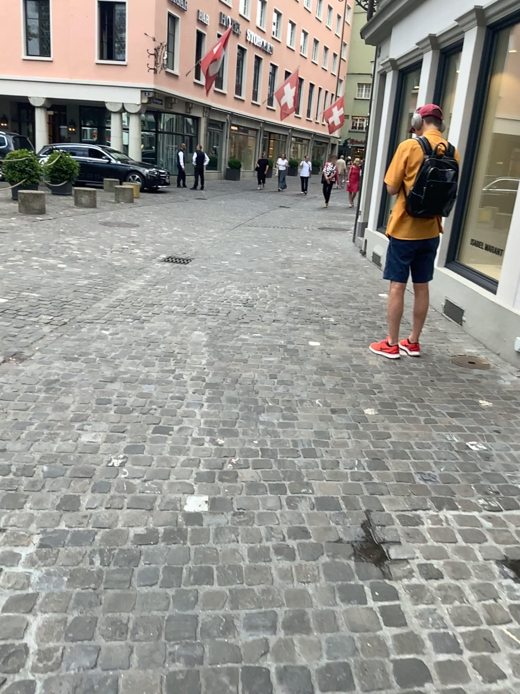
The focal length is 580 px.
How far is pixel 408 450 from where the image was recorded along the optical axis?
9.23 feet

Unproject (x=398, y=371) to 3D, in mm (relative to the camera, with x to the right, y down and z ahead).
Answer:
(942, 217, 3908)

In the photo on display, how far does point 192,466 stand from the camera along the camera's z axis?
256 centimetres

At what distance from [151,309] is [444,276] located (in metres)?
2.50

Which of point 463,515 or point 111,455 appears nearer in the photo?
point 463,515

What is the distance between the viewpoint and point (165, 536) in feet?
6.85

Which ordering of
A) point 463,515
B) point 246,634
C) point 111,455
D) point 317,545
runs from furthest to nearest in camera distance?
1. point 111,455
2. point 463,515
3. point 317,545
4. point 246,634

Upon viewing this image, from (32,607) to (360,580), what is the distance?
40.6 inches

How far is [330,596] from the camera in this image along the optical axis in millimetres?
1836

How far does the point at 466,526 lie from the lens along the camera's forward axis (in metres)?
2.23

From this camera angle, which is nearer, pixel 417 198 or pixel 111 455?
pixel 111 455

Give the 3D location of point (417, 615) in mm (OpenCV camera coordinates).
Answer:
(485, 845, 1770)

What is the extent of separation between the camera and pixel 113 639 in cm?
163

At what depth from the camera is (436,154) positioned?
3.73 m

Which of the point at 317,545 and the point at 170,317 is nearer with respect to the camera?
the point at 317,545

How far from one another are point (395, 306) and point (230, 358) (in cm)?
123

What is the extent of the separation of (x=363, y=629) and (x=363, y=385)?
2030mm

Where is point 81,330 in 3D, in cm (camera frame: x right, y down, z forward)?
(-132, -6, 429)

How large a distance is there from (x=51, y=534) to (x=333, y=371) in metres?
2.20

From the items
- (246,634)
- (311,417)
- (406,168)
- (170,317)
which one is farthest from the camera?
(170,317)

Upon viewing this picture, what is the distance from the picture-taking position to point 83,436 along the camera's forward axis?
9.11 feet

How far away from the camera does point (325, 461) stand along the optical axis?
105 inches

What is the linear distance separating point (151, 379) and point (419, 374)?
5.81 feet
